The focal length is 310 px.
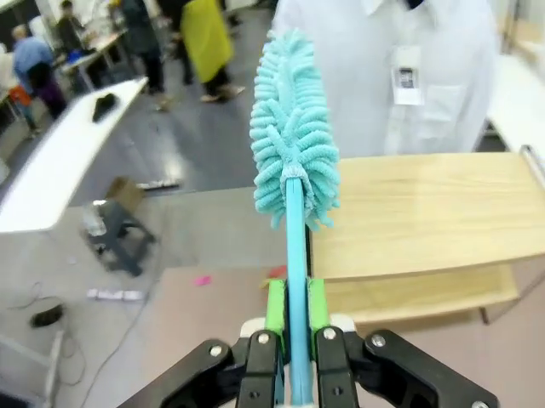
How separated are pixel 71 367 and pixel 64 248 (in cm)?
105.8

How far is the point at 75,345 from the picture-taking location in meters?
1.57

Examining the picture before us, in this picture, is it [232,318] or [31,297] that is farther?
[31,297]

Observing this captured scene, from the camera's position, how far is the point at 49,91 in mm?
3103

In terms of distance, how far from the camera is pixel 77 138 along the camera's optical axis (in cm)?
143.1

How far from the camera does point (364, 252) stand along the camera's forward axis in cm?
35.9

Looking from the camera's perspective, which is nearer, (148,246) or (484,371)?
(484,371)

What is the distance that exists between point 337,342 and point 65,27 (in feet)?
14.93

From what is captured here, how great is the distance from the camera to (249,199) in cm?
216.4

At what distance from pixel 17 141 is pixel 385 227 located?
213.11 inches

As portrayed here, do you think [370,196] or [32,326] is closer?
[370,196]

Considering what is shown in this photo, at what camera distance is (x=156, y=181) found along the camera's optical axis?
246.1cm

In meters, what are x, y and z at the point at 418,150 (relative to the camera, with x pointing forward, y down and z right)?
(0.627, -0.130, 0.313)

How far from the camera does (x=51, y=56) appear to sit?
2932 mm

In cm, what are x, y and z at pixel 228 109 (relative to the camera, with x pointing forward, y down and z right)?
(298.5, -101.3, -48.3)

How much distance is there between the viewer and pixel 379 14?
454mm

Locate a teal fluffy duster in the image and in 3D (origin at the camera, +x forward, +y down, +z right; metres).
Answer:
(294, 162), at (0.175, -0.027, 0.010)

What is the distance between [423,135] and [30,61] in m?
4.44
